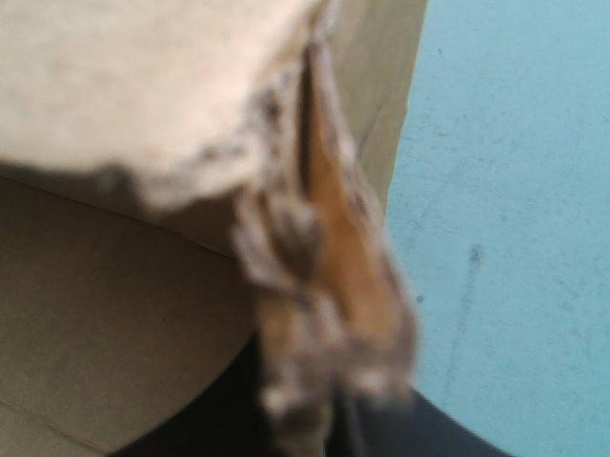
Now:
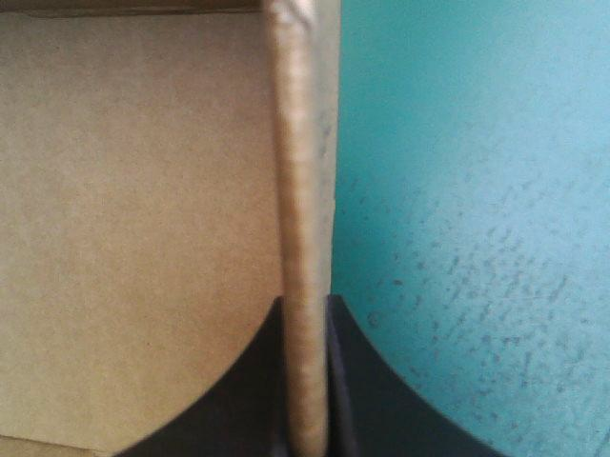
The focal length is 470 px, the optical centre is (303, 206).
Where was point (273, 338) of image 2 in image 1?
on the gripper
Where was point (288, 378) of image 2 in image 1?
on the gripper
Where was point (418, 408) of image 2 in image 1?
on the gripper
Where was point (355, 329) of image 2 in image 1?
on the gripper
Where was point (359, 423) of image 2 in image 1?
on the gripper
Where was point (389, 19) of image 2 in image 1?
out of view
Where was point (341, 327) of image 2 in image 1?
on the gripper
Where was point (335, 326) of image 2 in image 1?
on the gripper
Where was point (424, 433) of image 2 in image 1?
on the gripper
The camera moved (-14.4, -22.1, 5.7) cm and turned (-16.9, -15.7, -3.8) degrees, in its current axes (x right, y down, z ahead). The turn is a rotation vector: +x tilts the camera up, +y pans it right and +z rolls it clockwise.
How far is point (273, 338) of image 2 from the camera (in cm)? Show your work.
In image 1: it moves with the camera, so can't triangulate
Estimated depth ≈ 9.6 cm
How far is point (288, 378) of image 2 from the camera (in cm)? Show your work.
In image 1: it moves with the camera, so can't triangulate
Estimated depth ≈ 8.1 cm
